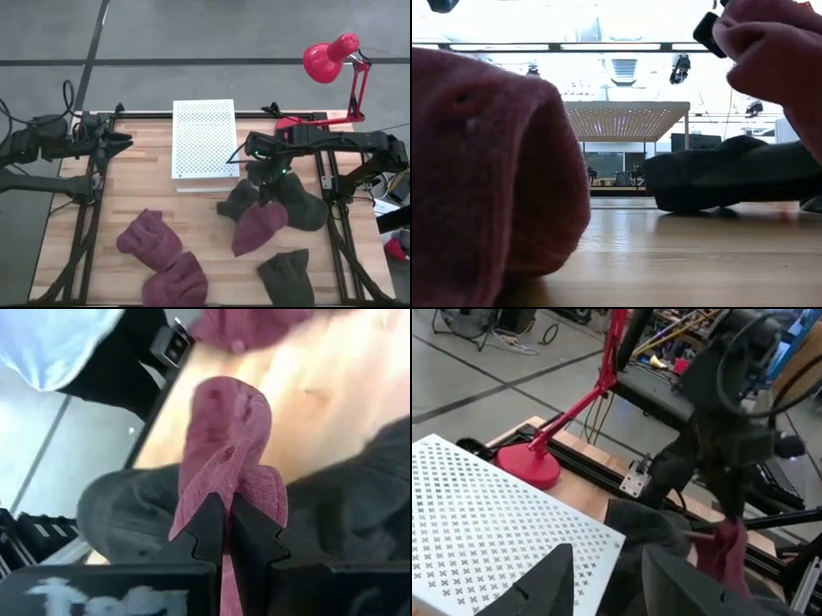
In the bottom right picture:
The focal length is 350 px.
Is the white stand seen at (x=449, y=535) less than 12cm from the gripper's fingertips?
No.
